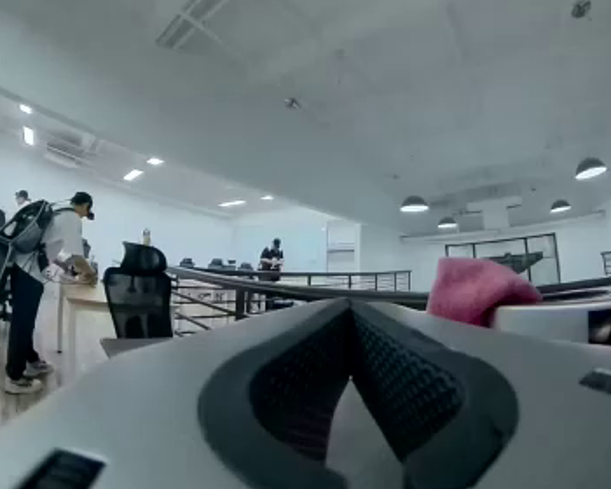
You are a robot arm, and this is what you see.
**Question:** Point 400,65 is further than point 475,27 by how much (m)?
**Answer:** approx. 0.85 metres

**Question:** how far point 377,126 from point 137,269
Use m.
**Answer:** approx. 4.21 metres

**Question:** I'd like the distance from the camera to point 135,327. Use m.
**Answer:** approx. 1.41 metres

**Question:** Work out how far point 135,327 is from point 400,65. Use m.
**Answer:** approx. 3.68 metres

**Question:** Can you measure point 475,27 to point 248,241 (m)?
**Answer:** approx. 6.31 metres

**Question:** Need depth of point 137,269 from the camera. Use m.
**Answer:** approx. 1.49 metres

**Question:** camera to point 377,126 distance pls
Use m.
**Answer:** approx. 4.25 metres

